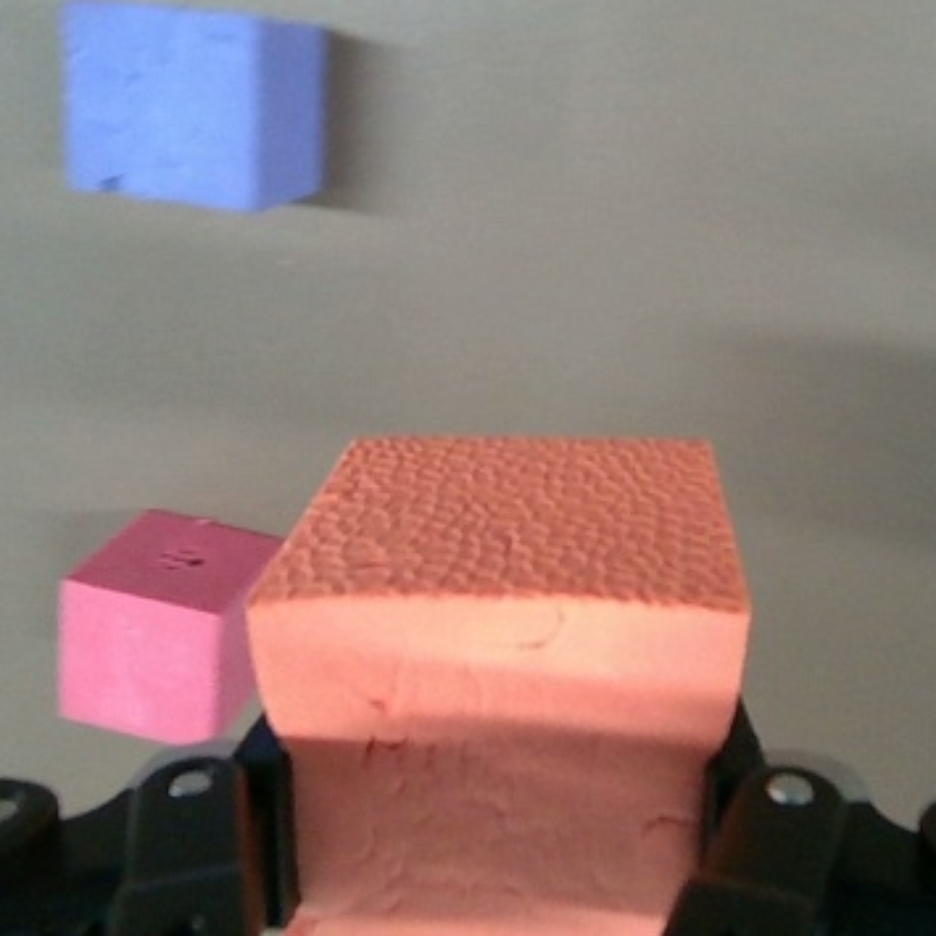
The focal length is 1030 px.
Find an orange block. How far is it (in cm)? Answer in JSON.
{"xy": [507, 626], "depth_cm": 11.8}
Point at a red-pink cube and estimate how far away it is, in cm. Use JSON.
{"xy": [154, 620], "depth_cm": 36.2}
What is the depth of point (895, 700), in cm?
39.8
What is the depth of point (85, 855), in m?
0.109
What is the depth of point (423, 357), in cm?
38.4
